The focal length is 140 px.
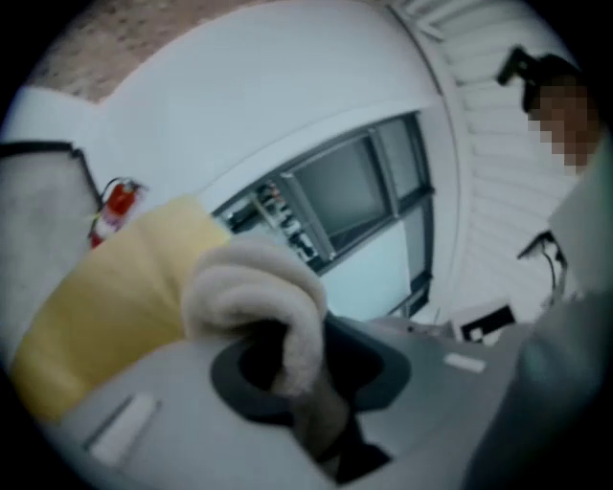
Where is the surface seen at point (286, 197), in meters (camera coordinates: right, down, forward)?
(-0.147, -0.326, 0.963)

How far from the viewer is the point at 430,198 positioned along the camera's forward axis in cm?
128.9

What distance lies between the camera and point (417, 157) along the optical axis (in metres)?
1.15

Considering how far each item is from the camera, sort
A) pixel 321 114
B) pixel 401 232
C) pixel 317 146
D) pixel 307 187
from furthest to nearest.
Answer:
pixel 401 232 > pixel 307 187 > pixel 317 146 > pixel 321 114

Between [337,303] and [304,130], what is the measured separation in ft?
5.32

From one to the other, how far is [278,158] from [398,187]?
1253mm

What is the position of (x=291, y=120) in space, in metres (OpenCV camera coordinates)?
(-0.078, -0.594, 0.558)

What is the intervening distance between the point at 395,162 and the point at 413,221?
2.272 ft

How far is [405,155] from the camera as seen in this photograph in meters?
1.14

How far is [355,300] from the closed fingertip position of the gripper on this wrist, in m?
1.76

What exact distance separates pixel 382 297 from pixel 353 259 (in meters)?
0.94

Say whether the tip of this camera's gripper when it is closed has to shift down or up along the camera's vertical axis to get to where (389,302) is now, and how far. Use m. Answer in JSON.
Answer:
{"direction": "down", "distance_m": 0.836}

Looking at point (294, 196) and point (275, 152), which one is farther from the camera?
point (294, 196)

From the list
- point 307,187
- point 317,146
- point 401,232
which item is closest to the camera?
point 317,146

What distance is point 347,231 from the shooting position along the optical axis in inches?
52.03

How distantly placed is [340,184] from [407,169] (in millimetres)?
804

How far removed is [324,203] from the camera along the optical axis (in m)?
1.14

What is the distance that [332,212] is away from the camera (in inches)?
47.16

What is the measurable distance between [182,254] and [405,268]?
216.2 centimetres

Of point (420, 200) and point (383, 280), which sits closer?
point (420, 200)

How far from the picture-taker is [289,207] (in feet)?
3.27

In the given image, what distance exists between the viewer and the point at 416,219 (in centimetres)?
142.0

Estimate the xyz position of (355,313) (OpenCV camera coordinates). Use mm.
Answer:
(639, 925, 1774)

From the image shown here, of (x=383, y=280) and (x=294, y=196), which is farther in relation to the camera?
(x=383, y=280)

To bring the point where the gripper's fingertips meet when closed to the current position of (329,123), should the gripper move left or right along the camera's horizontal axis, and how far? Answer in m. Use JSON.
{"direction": "right", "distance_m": 0.104}

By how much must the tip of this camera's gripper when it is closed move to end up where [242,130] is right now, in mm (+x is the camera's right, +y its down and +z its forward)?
(-305, -574, 412)

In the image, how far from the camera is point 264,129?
1.798 feet
